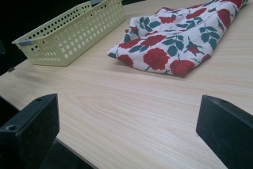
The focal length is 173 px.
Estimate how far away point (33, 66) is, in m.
0.526
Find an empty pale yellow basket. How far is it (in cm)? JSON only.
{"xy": [70, 28], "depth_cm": 40.4}
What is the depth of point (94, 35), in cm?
46.2
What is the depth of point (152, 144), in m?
0.164
